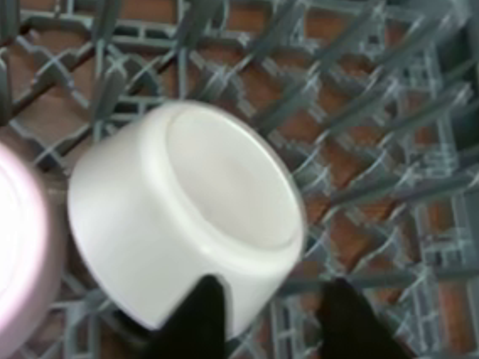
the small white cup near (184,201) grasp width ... 0.100 m
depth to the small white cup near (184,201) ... 0.226 m
